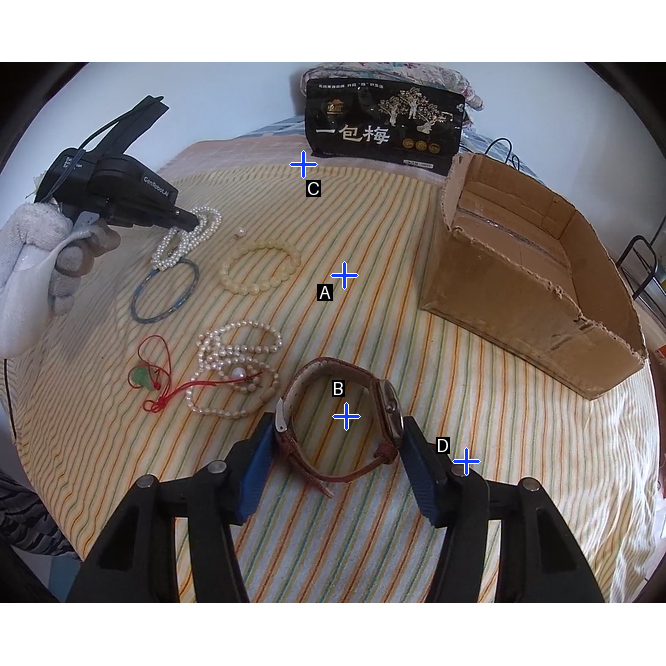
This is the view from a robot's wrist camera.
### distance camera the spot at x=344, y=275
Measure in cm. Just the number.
17.0

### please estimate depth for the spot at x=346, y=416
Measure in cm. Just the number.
12.5

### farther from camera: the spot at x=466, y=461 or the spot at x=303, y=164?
spot at x=303, y=164

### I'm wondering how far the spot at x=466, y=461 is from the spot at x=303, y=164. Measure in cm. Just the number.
39.3

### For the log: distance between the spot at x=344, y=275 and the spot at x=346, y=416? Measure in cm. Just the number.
9.6

